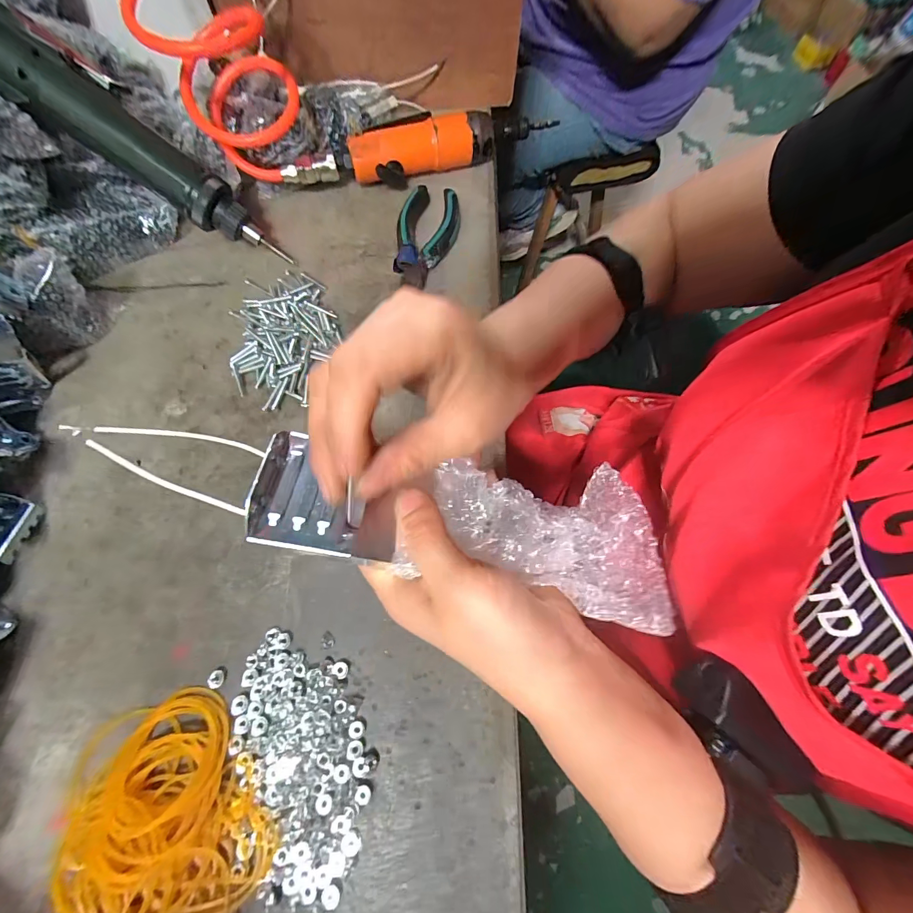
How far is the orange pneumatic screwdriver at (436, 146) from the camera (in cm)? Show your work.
Edges: (289, 185), (552, 120)
Physical size across the line of sight ≈ 26.0 cm
Size in pixels = √((552 - 289)² + (185 - 120)²) = 271 px
Focal length ≈ 390 px
Distance from the camera = focal length × physical size / size in pixels = 390 × 26.0 / 271 = 37.4 cm
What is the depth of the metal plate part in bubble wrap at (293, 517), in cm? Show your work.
Edges: (92, 428), (663, 564)
Physical size across the line of sight ≈ 29.1 cm
Size in pixels = √((663 - 92)² + (564 - 428)²) = 587 px
Distance from the camera = focal length × physical size / size in pixels = 390 × 29.1 / 587 = 19.3 cm
